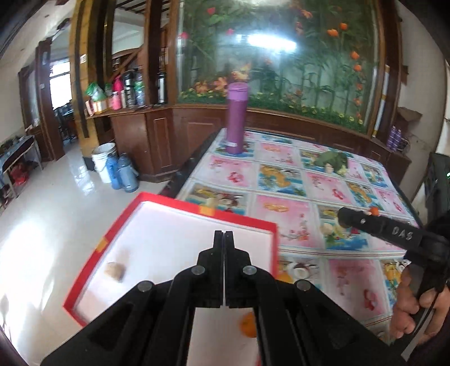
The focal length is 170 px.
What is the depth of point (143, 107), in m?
1.279
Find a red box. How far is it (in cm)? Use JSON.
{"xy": [231, 216], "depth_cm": 29.3}
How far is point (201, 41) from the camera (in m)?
0.995
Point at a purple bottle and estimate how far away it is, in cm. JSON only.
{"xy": [238, 118], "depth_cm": 47.7}
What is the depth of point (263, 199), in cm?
37.4
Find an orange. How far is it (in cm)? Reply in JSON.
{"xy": [247, 326], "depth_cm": 15.0}
